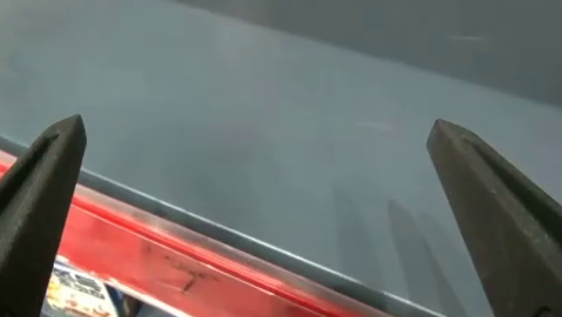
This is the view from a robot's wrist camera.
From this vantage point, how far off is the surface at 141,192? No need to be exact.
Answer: About 20 cm.
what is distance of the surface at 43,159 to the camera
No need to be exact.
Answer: About 10 cm.
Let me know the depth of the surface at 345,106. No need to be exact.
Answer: About 25 cm.
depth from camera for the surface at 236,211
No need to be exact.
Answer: About 20 cm.
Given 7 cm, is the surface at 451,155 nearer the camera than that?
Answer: Nope.
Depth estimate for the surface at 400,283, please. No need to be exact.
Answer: About 19 cm.
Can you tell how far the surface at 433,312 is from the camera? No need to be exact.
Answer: About 18 cm.
